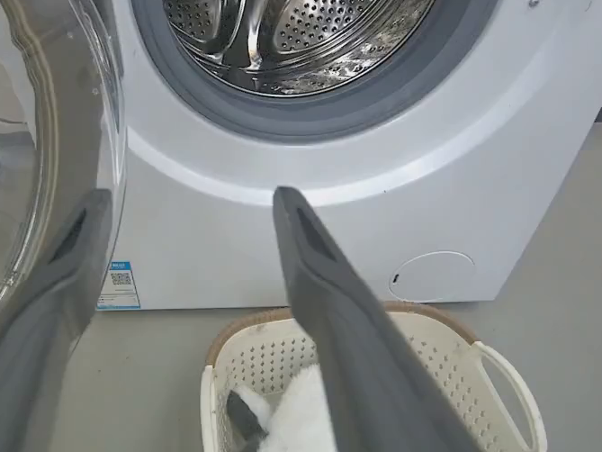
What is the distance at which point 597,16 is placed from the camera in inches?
16.94

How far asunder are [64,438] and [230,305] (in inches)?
10.96

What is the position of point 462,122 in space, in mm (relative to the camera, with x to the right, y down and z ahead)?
(173, -114, 513)

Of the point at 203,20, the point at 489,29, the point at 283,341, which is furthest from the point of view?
the point at 203,20

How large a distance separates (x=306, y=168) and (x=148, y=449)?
0.40 metres

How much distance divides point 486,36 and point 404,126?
11.5 cm

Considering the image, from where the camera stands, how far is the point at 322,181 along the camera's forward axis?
21.20 inches

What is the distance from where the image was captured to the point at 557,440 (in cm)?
62.0

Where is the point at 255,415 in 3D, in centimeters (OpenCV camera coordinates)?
(-5.5, 22.0, 53.9)

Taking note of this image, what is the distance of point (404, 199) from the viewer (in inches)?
21.98

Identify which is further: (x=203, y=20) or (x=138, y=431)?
(x=203, y=20)

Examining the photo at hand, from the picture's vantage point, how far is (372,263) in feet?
2.07

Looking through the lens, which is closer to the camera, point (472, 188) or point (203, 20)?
point (472, 188)

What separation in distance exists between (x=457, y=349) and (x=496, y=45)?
0.32m

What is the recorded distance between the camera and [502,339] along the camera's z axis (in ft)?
2.36

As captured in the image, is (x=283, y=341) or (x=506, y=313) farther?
(x=506, y=313)

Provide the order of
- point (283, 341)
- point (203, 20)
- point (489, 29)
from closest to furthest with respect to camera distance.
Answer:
point (489, 29) → point (283, 341) → point (203, 20)

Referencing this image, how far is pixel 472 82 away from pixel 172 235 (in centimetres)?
37.9

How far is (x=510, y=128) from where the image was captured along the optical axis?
1.661ft

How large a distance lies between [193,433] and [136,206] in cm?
29.6

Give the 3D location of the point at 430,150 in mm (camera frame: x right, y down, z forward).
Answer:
(144, -86, 533)

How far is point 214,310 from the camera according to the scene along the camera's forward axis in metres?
0.69

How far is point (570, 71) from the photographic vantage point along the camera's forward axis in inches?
18.42
